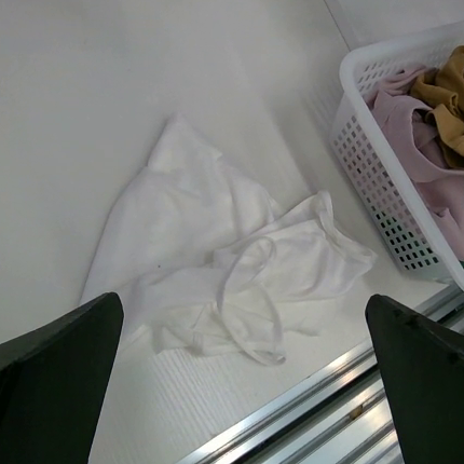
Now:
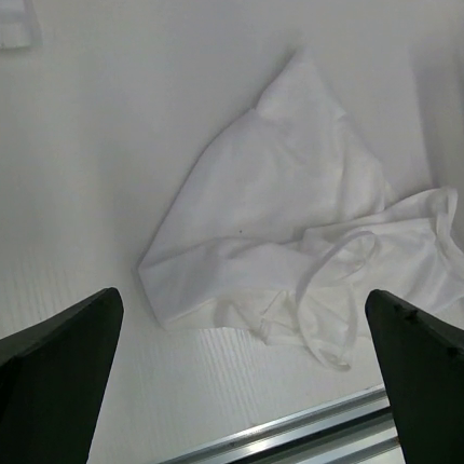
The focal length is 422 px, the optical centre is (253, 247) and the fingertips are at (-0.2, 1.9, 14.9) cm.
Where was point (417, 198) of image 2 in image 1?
[301, 206]
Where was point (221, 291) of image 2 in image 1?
[151, 316]
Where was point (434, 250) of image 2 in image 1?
[327, 243]
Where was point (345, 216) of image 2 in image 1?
[244, 232]
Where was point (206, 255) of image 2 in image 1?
[132, 290]
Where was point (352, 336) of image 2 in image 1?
[278, 331]
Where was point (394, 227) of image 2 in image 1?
[287, 231]
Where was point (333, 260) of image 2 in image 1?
[239, 267]
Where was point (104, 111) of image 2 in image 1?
[17, 195]
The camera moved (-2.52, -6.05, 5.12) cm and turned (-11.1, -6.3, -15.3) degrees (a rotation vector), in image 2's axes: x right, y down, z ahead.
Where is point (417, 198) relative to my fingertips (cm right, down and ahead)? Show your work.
In image 1: (301, 206)
Lens distortion: small
With the camera's turn undone = (301, 206) rotated by (11.1, 6.3, 15.3) degrees = (372, 142)
Disparity in y = 142 − 198 = -56 px
Pixels from centre = 142 − 247 = -105 px
Depth = (focal length × move down − pixels from centre × move ahead) / disparity = (422 × (-6.05) − (-105) × 5.12) / (-56) = (-2553.1 − (-537.6)) / (-56) = -2015.5 / (-56) = 36.0 cm
Right of the camera = (x − centre x) × depth / focal length = (417 − 253) × 36.0 / 422 = 14.0 cm
Down from the camera = (y − centre y) × depth / focal length = (198 − 247) × 36.0 / 422 = -4.2 cm
From the fingertips = (right, down, depth) − fingertips = (14.0, -4.2, 36.0) − (-0.2, 1.9, 14.9) = (14.2, -6.1, 21.1) cm
Between the fingers? no
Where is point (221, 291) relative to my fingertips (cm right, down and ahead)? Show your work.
In image 1: (151, 316)
Lens distortion: small
With the camera's turn undone = (151, 316) rotated by (11.1, 6.3, 15.3) degrees = (196, 212)
Disparity in y = 212 − 291 = -79 px
Pixels from centre = 212 − 247 = -35 px
Depth = (focal length × move down − pixels from centre × move ahead) / disparity = (422 × (-6.05) − (-35) × 5.12) / (-79) = (-2553.1 − (-179.2)) / (-79) = -2373.9 / (-79) = 30.0 cm
Right of the camera = (x − centre x) × depth / focal length = (221 − 253) × 30.0 / 422 = -2.3 cm
Down from the camera = (y − centre y) × depth / focal length = (291 − 247) × 30.0 / 422 = 3.1 cm
From the fingertips = (right, down, depth) − fingertips = (-2.3, 3.1, 30.0) − (-0.2, 1.9, 14.9) = (-2.1, 1.2, 15.1) cm
Between the fingers? no
